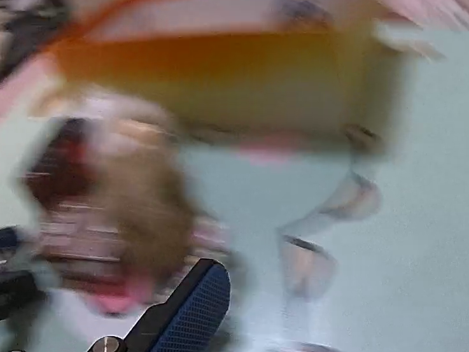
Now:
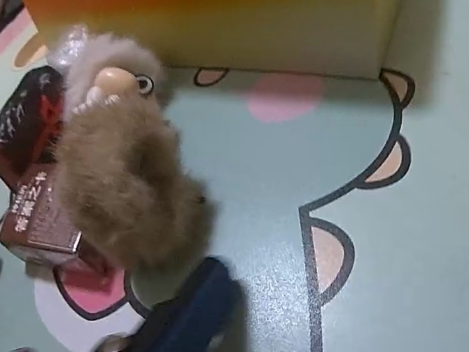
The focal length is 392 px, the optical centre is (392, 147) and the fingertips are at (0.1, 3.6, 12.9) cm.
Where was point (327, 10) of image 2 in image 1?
[303, 81]
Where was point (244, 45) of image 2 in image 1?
[233, 107]
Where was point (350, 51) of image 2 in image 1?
[320, 112]
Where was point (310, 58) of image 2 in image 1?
[290, 119]
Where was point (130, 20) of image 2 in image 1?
[138, 83]
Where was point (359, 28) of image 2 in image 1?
[329, 95]
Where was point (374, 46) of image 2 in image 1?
[341, 108]
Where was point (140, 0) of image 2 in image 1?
[147, 68]
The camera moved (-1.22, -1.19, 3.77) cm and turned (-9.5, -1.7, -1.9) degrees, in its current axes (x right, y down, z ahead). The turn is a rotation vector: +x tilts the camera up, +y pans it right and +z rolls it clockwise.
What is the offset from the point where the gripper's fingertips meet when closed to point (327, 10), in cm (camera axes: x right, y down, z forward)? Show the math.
Same point in image 1: (303, 81)
Lens distortion: small
Corrected for the turn = (303, 81) rotated by (9.5, 1.7, 1.9) degrees = (315, 9)
Disparity in x = 315 − 327 = -12 px
Pixels from centre = 315 − 392 = -77 px
Depth = (focal length × move right − pixels from centre × move ahead) / disparity = (392 × (-1.22) − (-77) × 3.77) / (-12) = (-478.24 − (-290.29)) / (-12) = -187.95 / (-12) = 15.7 cm
Right of the camera ≈ -2.8 cm
Down from the camera ≈ -5.8 cm
Offset = (right, down, depth) − fingertips = (-2.8, -5.8, 15.7) − (0.1, 3.6, 12.9) = (-2.9, -9.4, 2.8) cm
If I closed now, would that point be between the fingertips? no
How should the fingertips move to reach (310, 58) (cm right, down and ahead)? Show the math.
Same point in image 1: (290, 119)
Lens distortion: small
Corrected for the turn = (290, 119) rotated by (9.5, 1.7, 1.9) degrees = (302, 49)
Disparity in y = 49 − 58 = -9 px, too small to triangulate
Estimated depth ≈ 17.2 cm
Right of the camera = (x − centre x) × depth / focal length = (310 − 392) × 17.2 / 392 = -3.6 cm
Down from the camera = (y − centre y) × depth / focal length = (58 − 147) × 17.2 / 392 = -3.9 cm
Offset = (right, down, depth) − fingertips = (-3.6, -3.9, 17.2) − (0.1, 3.6, 12.9) = (-3.7, -7.5, 4.3) cm
If I closed now, would that point be between the fingertips? no
